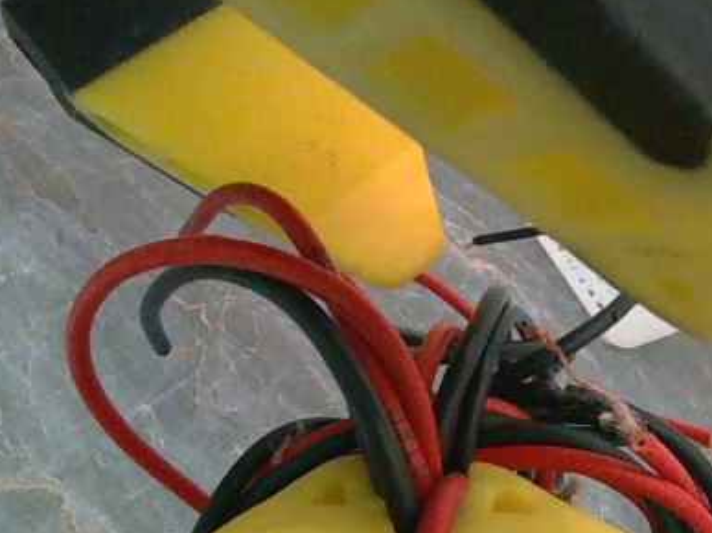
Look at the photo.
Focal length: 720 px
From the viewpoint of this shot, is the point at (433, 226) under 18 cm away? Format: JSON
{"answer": true}
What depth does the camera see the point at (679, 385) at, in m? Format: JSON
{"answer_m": 0.449}
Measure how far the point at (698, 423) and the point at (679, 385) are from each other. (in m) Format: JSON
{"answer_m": 0.027}
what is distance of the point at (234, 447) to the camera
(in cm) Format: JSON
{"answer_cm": 28.9}
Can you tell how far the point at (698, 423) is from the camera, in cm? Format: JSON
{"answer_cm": 43.5}
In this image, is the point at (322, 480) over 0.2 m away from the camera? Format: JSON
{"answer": false}
